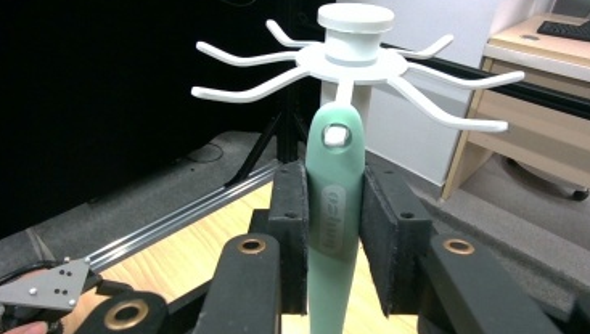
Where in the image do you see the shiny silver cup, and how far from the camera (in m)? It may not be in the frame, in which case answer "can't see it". can't see it
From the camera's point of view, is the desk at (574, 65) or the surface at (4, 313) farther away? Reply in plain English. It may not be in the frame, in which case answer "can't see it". That would be the desk at (574, 65).
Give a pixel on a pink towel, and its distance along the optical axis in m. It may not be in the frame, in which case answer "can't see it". can't see it
